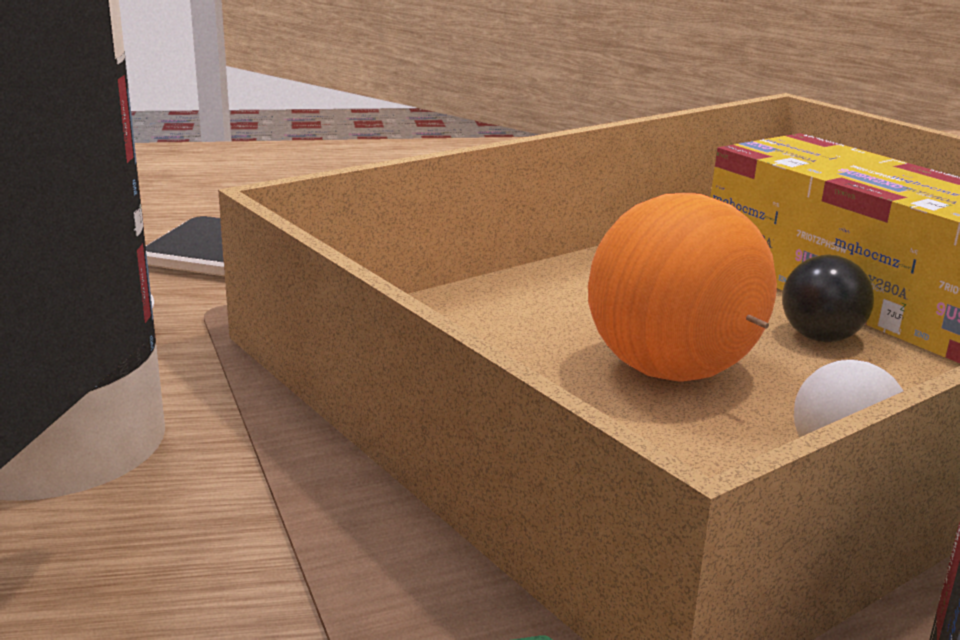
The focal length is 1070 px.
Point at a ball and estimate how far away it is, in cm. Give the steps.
Location: (828, 298)
Endpoints: (828, 255), (828, 341)
Apparent size = 341 − 255 = 86 px
Actual size ≈ 4.1 cm
Depth = focal length × actual size ÷ apparent size = 1070 × 4.1 ÷ 86 = 51.0 cm
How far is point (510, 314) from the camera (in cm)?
54.8
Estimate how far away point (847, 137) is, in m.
0.671
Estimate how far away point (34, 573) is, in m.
0.359
